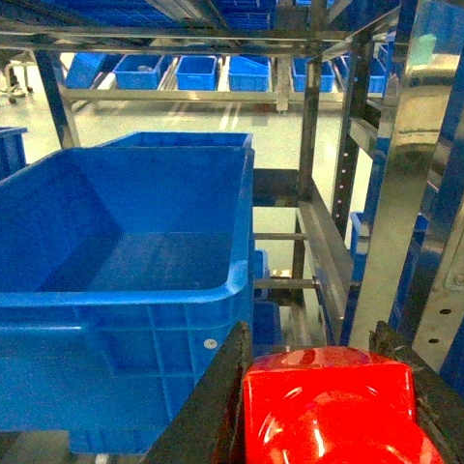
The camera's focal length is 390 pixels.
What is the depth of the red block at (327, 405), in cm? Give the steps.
Real size ~ 3.1 cm
Endpoints: (244, 405), (415, 405)
Size in pixels = 415 - 244 = 171 px
Distance from the camera = focal length * real size / size in pixels = 390 * 3.1 / 171 = 7.1 cm
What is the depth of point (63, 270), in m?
0.61
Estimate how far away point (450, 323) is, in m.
0.44
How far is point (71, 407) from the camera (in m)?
0.33
